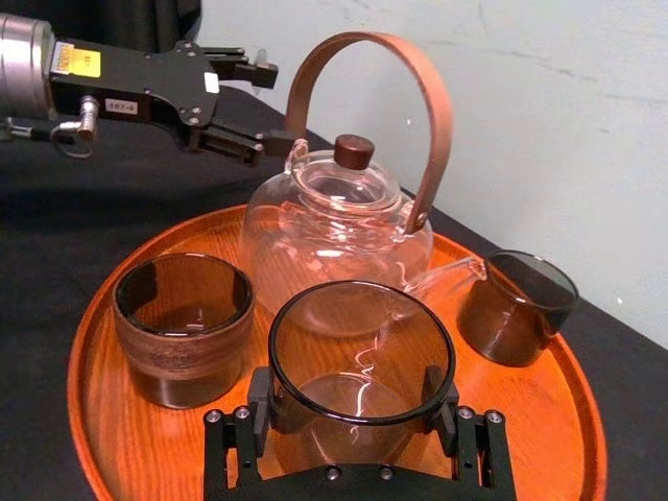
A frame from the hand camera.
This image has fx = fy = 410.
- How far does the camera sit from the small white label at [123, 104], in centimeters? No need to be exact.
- Along the camera's viewing axis, the small white label at [123, 104] is 25 cm out.
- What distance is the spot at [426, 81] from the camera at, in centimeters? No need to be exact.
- Looking through the camera, the spot at [426, 81] is about 20 cm away.
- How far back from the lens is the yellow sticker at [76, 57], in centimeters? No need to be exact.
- The estimated depth of the yellow sticker at [76, 57] from the camera is 24 cm.
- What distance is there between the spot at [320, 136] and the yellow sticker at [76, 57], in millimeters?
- As the crow flies, the spot at [320, 136] to the yellow sticker at [76, 57] is 435 mm.
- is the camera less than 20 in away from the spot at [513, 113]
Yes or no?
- Yes
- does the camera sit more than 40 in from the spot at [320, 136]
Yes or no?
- No
